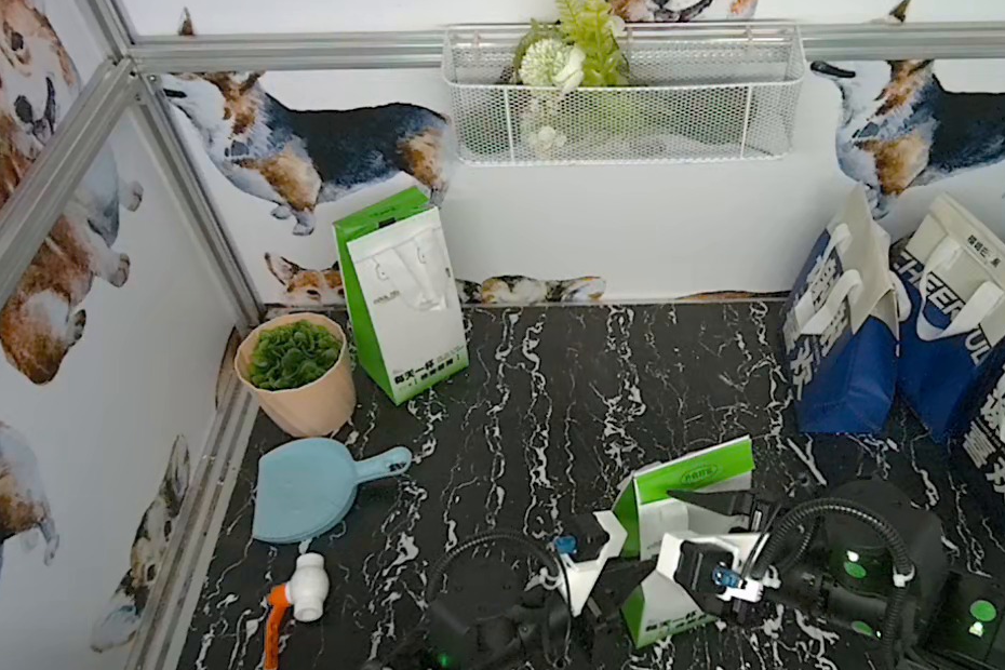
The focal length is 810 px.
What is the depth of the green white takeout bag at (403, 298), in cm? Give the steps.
Real size ≈ 13.4 cm
Endpoints: (350, 309), (456, 286)
Size in pixels = sqrt((456 - 350)^2 + (309 - 286)^2) = 108 px
Distance = focal length * real size / size in pixels = 810 * 13.4 / 108 = 100.5 cm
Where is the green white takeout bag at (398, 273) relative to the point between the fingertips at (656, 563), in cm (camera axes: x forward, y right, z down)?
18.3, -29.9, -30.5
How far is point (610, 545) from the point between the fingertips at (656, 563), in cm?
11.9
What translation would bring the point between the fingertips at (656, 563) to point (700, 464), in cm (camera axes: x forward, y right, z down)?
-4.8, 3.7, -10.2
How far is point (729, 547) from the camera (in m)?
0.57
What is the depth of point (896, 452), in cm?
106.8
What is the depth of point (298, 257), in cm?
118.5
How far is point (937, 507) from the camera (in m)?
1.01
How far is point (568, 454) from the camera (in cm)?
106.6
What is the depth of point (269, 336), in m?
1.06
